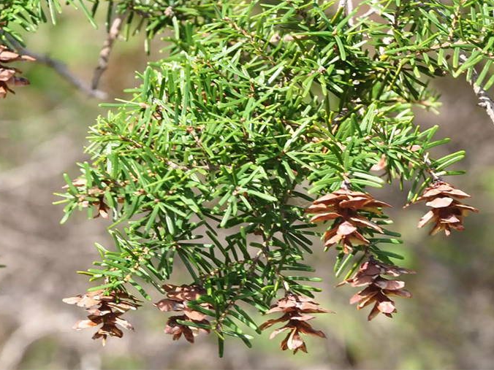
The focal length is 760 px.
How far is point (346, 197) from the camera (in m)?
0.20
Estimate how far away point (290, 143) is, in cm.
20.8
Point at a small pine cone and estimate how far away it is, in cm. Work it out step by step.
Location: (347, 216)
Edges: (305, 212), (390, 206)
Span in pixels = √((390 - 305)² + (212 - 206)²) = 85 px
Physical span ≈ 2.2 cm
Distance from the camera = focal length × physical span / span in pixels = 760 × 2.2 / 85 = 19.7 cm
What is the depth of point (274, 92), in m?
0.22
